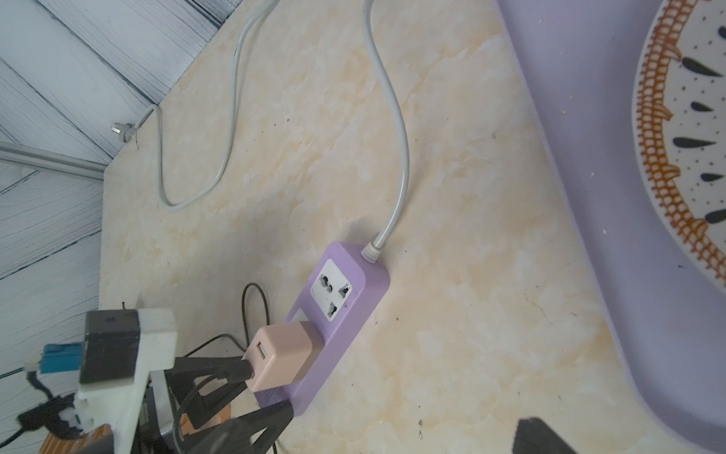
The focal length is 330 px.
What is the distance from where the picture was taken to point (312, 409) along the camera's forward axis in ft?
0.946

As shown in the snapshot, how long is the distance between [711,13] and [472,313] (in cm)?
17.5

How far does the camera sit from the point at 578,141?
0.586ft

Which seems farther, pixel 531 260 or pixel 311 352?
pixel 311 352

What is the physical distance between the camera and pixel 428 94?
9.79 inches

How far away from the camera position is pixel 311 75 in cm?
33.9

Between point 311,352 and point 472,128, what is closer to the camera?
point 472,128

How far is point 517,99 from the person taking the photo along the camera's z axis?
205 mm

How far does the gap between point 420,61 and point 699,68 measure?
168mm

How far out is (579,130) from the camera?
0.586ft

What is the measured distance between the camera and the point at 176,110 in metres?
0.542

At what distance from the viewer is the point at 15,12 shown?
49.0 cm

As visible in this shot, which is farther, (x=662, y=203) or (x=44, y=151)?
(x=44, y=151)

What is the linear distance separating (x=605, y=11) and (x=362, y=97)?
0.586 feet

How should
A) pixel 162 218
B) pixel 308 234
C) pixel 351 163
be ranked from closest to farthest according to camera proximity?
pixel 351 163 < pixel 308 234 < pixel 162 218

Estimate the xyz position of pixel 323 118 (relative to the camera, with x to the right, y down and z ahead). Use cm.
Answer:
(-3.6, -9.7, 32.0)

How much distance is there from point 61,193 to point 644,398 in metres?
0.974

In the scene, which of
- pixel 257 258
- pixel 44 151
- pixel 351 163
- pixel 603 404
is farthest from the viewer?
pixel 44 151

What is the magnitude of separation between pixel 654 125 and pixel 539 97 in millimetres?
71

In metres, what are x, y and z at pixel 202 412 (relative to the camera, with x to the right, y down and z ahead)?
(-0.124, 0.135, 0.263)

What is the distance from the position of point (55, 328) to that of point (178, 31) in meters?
0.600

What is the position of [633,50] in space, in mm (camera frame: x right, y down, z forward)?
(143, -87, 166)

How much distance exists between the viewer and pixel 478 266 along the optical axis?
0.210 m
